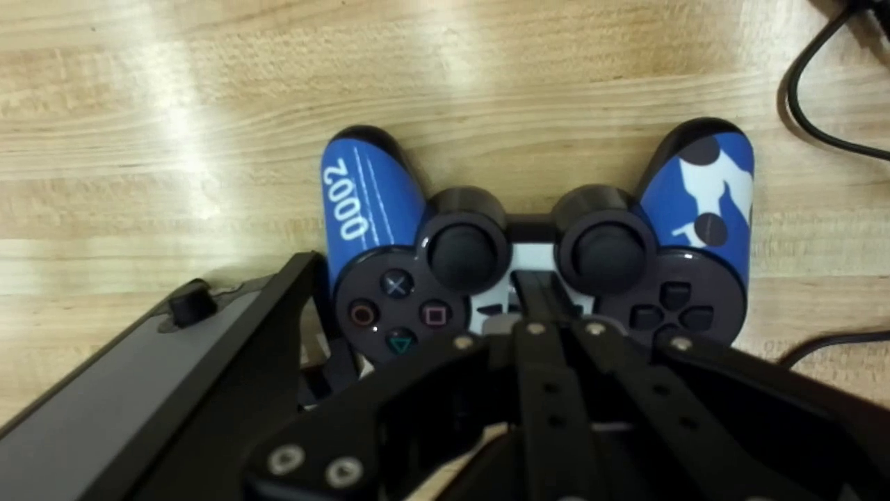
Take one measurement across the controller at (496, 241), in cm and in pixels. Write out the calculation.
Physical span ~ 13.8 cm
Opposite edges: (327, 245), (749, 236)
Span in pixels = sqrt((749 - 327)**2 + (245 - 236)**2) = 422 px
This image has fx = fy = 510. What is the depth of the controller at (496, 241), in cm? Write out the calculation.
Distance from the camera = focal length * physical span / span in pixels = 510 * 13.8 / 422 = 16.7 cm
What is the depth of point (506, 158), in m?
0.204
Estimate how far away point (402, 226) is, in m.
0.171
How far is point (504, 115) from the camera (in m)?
0.200
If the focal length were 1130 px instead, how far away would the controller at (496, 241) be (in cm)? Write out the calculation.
Distance from the camera = focal length * physical span / span in pixels = 1130 * 13.8 / 422 = 37.0 cm
